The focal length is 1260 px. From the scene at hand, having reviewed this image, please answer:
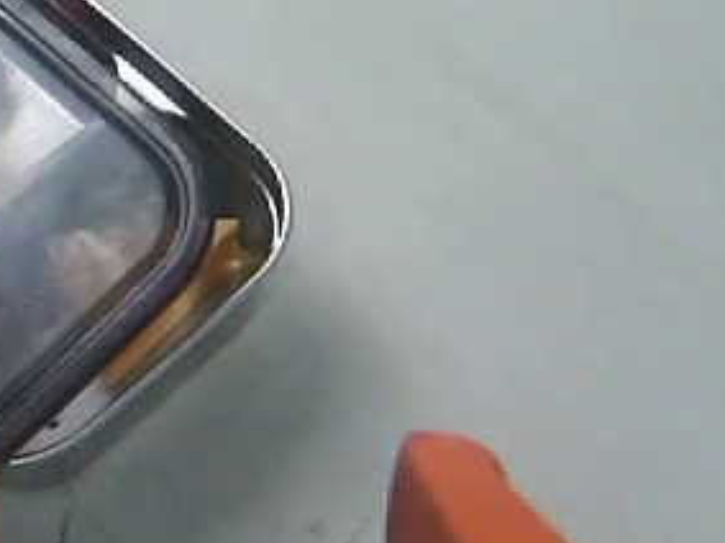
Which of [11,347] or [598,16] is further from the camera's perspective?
[598,16]

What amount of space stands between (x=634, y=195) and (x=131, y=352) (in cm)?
21.5

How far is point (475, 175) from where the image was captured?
19.88 inches

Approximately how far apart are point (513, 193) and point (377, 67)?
7.9 cm

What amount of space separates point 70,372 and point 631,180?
24.3 centimetres

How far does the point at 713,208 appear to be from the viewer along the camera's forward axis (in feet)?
1.655

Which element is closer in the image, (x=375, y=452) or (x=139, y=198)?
(x=139, y=198)

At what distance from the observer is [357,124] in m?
0.512

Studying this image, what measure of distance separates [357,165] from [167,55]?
96 mm

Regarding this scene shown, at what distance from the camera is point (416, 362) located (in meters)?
0.464

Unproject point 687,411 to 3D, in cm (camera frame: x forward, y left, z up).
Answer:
(46.4, -11.2, -4.8)

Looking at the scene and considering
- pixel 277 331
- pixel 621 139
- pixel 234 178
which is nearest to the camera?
pixel 234 178

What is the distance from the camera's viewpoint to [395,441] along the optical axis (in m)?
0.450

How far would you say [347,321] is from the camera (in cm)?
47.0

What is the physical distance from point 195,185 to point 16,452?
0.103 metres

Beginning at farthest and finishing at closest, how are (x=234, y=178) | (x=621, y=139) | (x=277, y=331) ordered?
(x=621, y=139) → (x=277, y=331) → (x=234, y=178)

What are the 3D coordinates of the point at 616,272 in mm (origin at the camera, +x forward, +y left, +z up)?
(488, -93, 0)

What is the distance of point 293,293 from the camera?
47.4 centimetres

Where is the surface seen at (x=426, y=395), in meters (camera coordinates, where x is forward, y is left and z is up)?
(0.459, -0.022, -0.044)

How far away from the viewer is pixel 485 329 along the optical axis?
473mm

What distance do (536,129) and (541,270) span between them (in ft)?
0.210

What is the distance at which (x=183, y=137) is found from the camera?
422 mm
